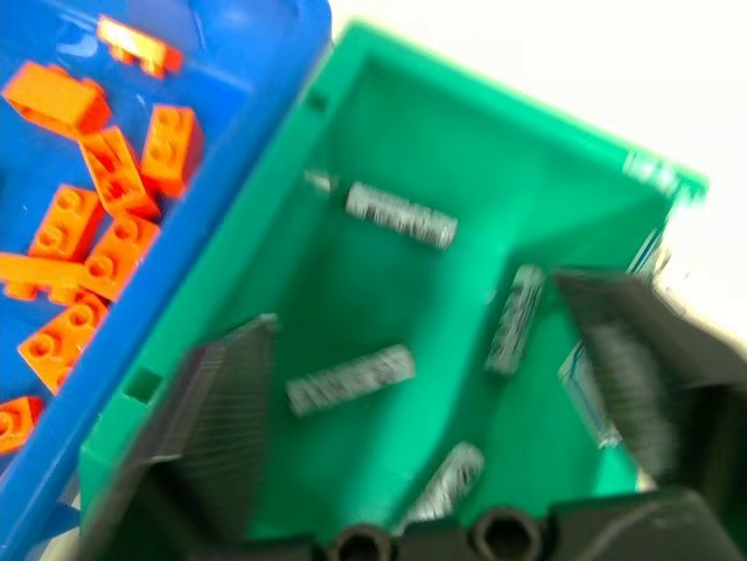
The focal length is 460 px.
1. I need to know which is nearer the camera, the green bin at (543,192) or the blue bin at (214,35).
the green bin
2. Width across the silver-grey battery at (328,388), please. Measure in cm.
1.4 centimeters
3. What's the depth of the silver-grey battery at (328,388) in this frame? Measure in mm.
183 millimeters
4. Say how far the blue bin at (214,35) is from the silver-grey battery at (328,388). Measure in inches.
6.2 inches
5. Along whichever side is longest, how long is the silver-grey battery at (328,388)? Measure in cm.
5.3 centimeters
